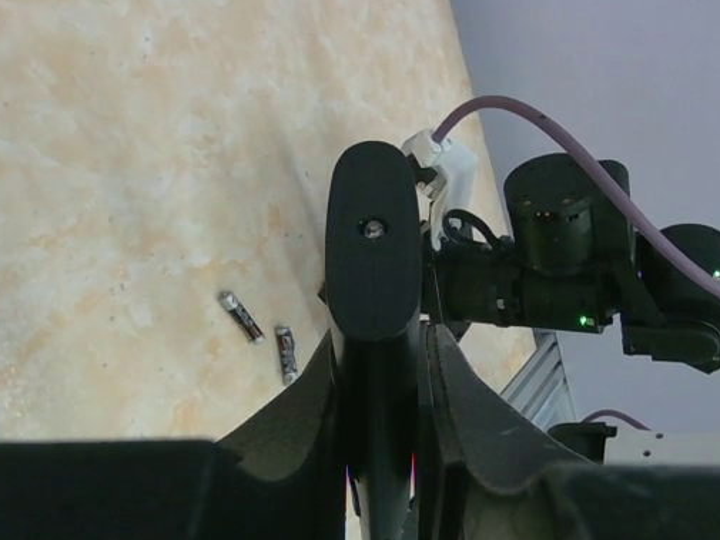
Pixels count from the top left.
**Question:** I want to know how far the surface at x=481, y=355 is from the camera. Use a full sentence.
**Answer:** In camera coordinates, the surface at x=481, y=355 has a depth of 70.7cm.

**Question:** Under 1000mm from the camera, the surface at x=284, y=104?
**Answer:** yes

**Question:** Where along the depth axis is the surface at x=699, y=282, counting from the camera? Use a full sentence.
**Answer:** The surface at x=699, y=282 has a depth from the camera of 33.5cm.

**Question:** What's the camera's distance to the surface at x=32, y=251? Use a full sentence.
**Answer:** Seen from the camera, the surface at x=32, y=251 lies at a depth of 32.3cm.

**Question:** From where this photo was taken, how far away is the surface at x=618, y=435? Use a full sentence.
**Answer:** From the lens, the surface at x=618, y=435 is about 54.1cm away.

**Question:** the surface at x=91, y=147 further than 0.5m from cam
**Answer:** no

